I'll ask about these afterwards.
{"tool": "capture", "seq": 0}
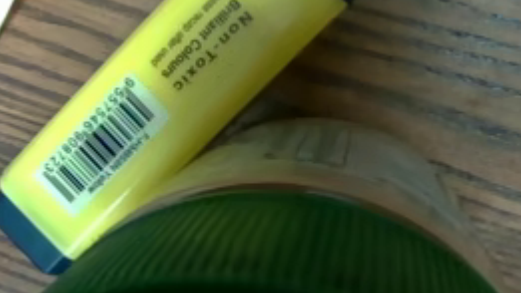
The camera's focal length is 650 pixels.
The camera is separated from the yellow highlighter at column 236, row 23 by 11.7 centimeters.
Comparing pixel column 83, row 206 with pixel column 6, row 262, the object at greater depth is pixel column 6, row 262.
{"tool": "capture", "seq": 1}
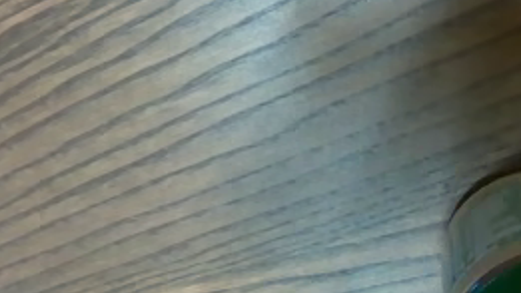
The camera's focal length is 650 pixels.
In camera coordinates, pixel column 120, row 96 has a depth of 24.5 centimeters.
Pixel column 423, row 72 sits 21.4 centimeters from the camera.
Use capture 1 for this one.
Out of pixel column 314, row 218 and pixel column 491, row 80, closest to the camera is pixel column 491, row 80.
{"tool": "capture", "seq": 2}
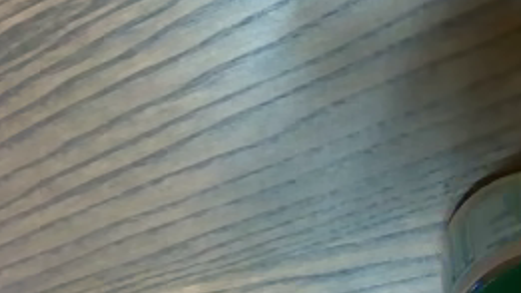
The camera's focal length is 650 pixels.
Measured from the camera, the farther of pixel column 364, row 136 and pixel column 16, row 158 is pixel column 16, row 158.
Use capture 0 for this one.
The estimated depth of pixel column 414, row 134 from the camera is 13.0 centimeters.
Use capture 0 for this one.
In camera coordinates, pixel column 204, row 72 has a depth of 11.9 centimeters.
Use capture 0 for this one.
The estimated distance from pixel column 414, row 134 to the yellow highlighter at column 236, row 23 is 4.3 centimeters.
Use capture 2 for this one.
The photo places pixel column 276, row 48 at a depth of 22.4 centimeters.
